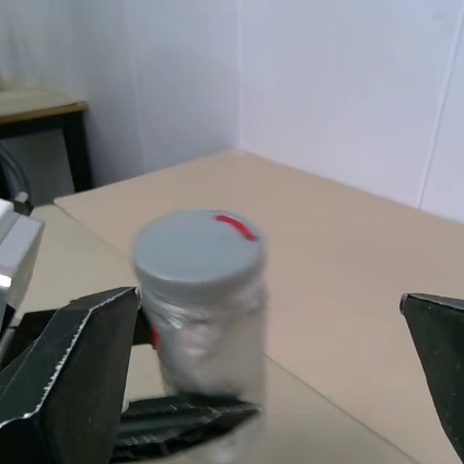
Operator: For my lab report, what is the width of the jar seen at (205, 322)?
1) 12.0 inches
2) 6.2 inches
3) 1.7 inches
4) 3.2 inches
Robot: 3
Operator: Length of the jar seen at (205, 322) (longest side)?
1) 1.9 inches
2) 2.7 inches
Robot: 2
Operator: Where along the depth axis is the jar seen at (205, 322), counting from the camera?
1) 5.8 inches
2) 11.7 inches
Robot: 1
